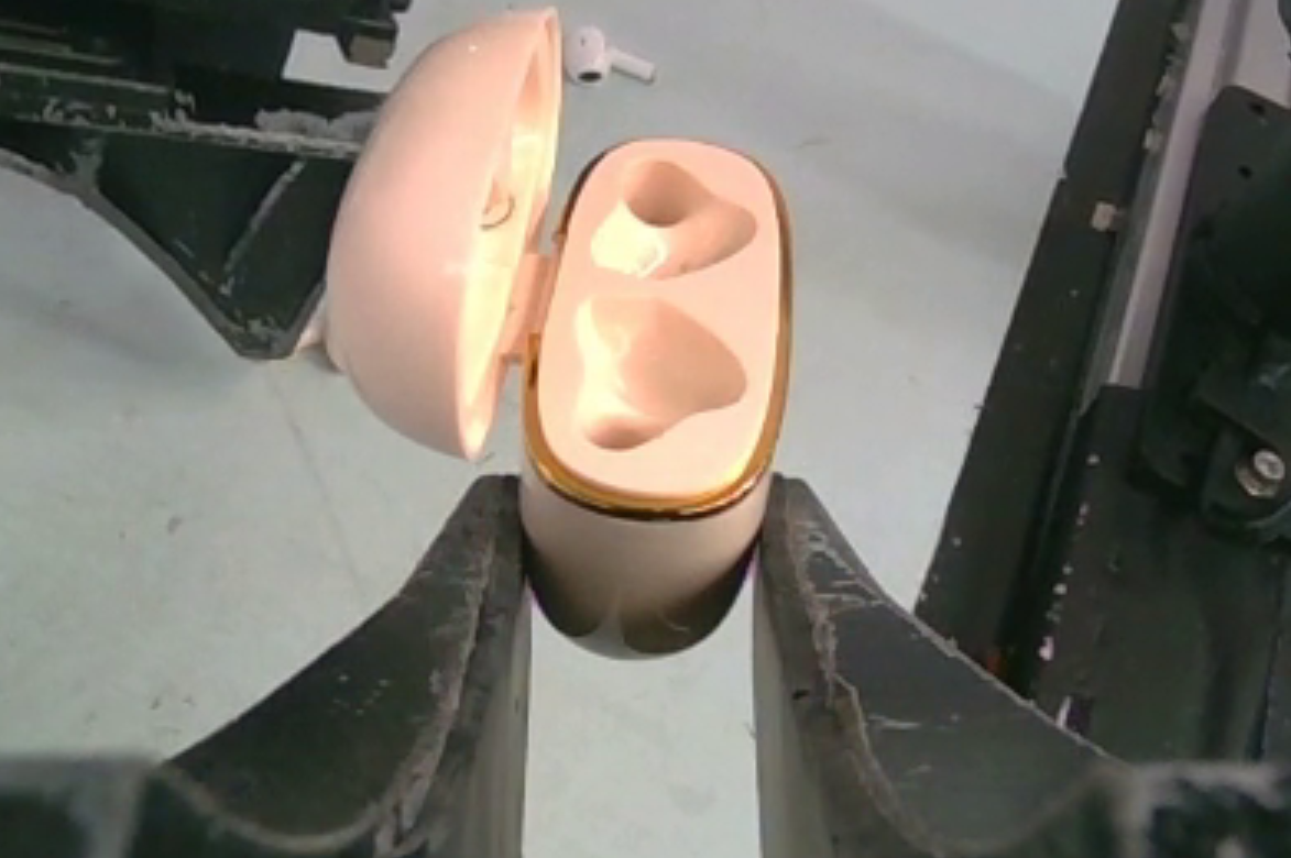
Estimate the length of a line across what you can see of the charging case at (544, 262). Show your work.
Physical size ≈ 4.7 cm
Endpoints: (396, 89), (760, 516)
Size in pixels = √((760 − 396)² + (516 − 89)²) = 561 px
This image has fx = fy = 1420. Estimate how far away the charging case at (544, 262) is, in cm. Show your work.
Distance from the camera = focal length × physical size ÷ size in pixels = 1420 × 4.7 ÷ 561 = 11.9 cm
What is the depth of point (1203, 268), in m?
0.446
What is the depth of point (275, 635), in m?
0.316
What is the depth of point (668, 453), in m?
0.117
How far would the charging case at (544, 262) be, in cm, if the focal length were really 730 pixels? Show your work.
Distance from the camera = focal length × physical size ÷ size in pixels = 730 × 4.7 ÷ 561 = 6.1 cm
